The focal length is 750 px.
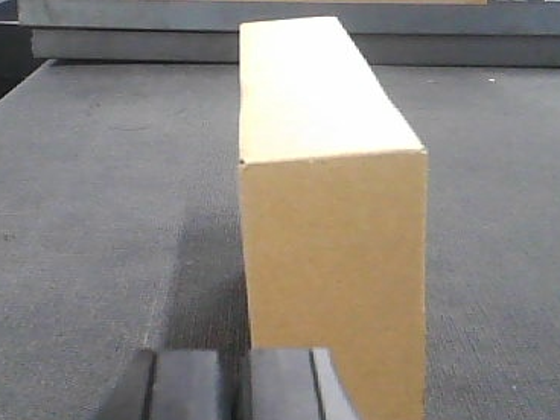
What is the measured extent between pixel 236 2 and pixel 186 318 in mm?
607

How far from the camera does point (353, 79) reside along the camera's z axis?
0.975ft

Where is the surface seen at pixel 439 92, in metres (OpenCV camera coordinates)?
(0.181, -0.135, 0.872)

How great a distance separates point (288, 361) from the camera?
0.108 metres

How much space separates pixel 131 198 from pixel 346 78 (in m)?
0.310

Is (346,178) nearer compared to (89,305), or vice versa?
(346,178)

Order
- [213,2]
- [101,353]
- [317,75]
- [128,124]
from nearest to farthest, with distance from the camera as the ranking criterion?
[317,75]
[101,353]
[128,124]
[213,2]

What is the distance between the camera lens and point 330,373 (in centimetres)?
10.7

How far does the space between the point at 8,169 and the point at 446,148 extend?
38.9 centimetres

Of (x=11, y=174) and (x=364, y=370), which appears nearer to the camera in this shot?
(x=364, y=370)

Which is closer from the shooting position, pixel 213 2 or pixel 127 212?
pixel 127 212

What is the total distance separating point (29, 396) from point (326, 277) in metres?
0.191

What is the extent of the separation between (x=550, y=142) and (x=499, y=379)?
391 mm

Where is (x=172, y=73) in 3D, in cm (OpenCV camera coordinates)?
(-13.3, -17.0, 92.2)

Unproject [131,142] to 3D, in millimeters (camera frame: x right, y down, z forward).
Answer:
(-138, -63, 692)

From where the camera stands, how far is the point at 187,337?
40.2cm

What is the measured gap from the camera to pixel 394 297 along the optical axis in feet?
0.772

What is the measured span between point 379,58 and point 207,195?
47.2 cm

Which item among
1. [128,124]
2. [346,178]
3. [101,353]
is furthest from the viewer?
[128,124]

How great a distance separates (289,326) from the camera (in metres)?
0.237

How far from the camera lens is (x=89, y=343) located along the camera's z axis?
0.393m

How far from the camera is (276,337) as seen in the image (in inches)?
9.39

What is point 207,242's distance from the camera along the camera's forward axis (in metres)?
0.506
